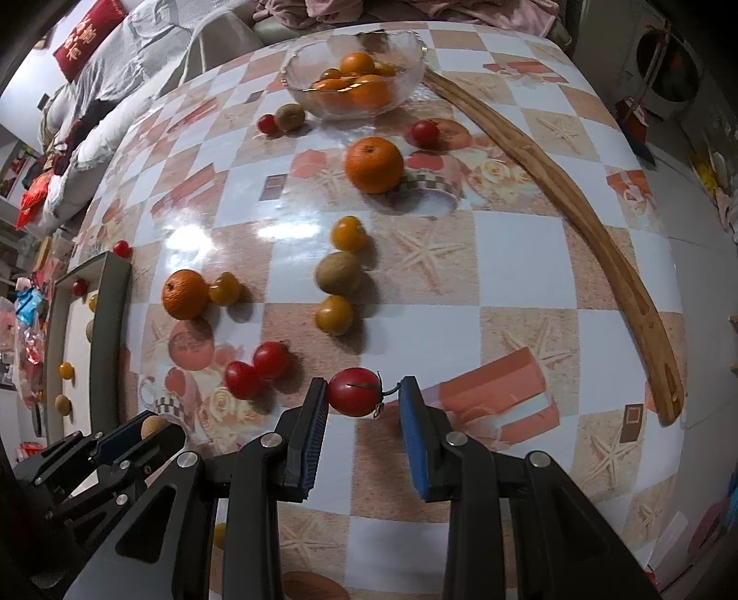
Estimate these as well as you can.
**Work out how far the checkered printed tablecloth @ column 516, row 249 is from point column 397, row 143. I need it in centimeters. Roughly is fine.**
approx. 12 centimeters

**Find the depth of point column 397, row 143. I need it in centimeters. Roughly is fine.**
approx. 19 centimeters

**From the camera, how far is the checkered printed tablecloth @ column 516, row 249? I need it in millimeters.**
approx. 152 millimeters

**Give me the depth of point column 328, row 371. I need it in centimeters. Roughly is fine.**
approx. 16 centimeters

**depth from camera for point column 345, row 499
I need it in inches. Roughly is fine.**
approx. 5 inches

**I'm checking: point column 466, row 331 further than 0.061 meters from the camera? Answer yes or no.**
yes

